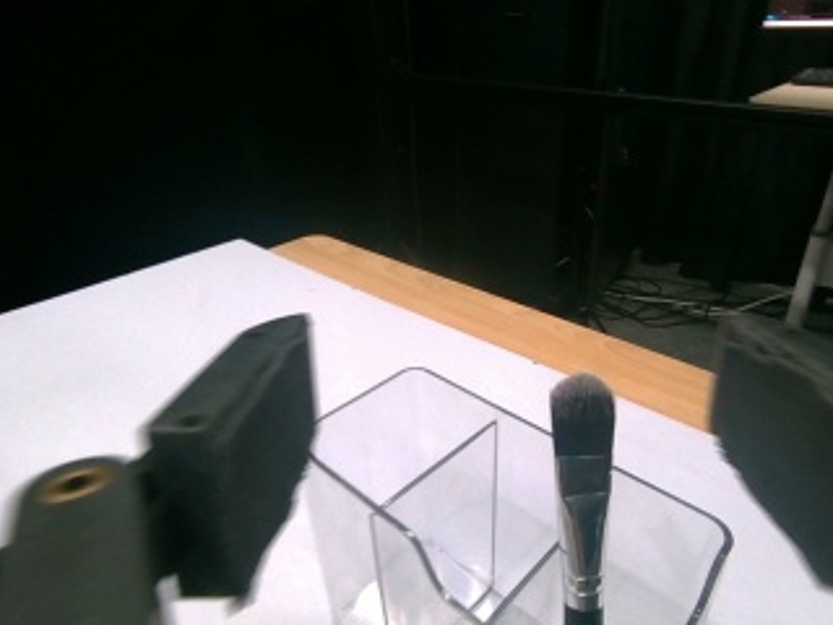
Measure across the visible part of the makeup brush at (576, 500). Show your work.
Real span ≈ 1.5 cm
Edges: (558, 500), (607, 500)
Apparent span = 607 − 558 = 49 px
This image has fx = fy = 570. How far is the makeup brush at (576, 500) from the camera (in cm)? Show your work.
Distance from the camera = focal length × real span / apparent span = 570 × 1.5 / 49 = 17.4 cm
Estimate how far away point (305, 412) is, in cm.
8.8
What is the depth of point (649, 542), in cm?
17.7
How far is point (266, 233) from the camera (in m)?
1.239
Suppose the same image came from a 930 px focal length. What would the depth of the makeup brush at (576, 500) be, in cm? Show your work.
Distance from the camera = focal length × real span / apparent span = 930 × 1.5 / 49 = 28.5 cm
